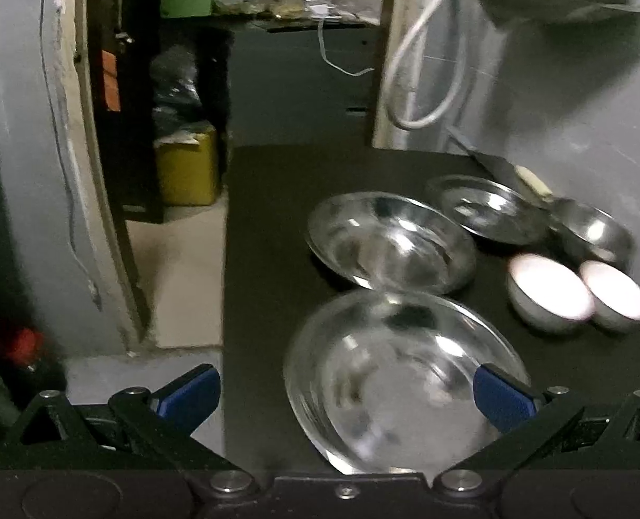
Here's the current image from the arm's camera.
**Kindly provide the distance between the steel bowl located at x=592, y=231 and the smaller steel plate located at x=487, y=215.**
149mm

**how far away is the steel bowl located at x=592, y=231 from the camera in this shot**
427mm

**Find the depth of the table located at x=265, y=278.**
353mm

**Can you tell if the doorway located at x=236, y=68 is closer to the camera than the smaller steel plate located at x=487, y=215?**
no

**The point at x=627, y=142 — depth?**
384mm

